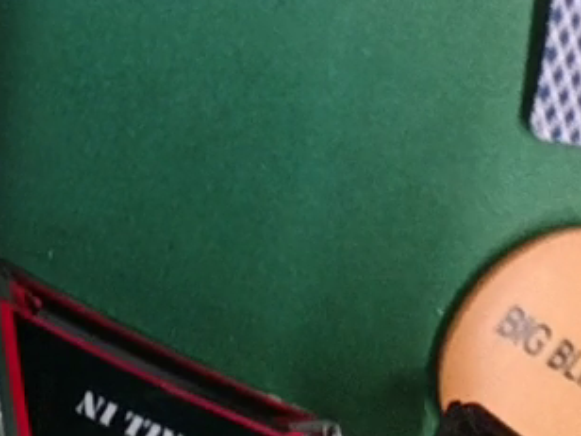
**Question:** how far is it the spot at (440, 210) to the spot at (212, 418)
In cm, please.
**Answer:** Approximately 5.1 centimeters.

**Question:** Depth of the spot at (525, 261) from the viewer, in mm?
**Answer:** Approximately 107 millimeters.

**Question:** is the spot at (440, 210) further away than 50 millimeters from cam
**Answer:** Yes.

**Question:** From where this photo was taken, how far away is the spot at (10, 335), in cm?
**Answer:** Approximately 10.1 centimeters.

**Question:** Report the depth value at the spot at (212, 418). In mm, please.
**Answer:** Approximately 107 millimeters.

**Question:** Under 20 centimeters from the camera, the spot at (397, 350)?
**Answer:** Yes.

